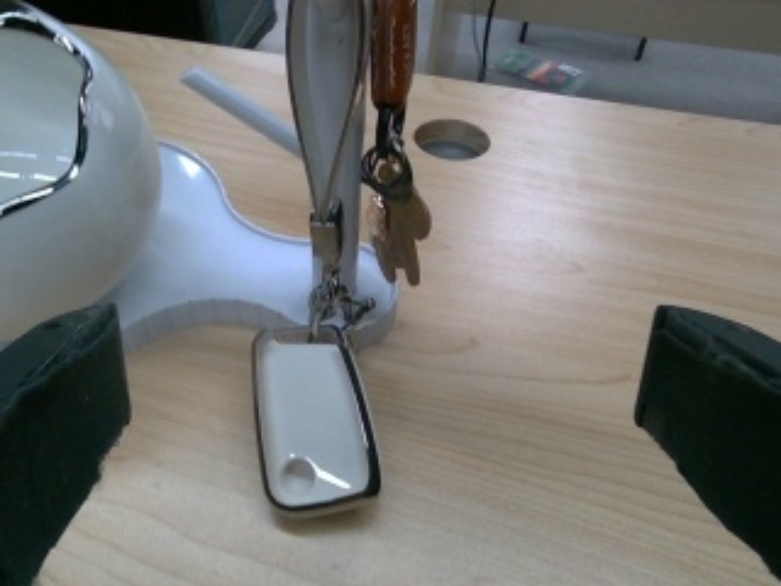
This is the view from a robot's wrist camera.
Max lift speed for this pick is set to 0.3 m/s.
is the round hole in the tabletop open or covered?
open
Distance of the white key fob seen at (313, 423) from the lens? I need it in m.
0.192
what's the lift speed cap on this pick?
0.3 m/s
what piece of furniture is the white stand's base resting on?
a wooden table
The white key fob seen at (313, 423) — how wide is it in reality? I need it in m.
0.041
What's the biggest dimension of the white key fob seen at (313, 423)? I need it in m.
0.063
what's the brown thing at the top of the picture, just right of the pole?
a brown strap or holder with keys
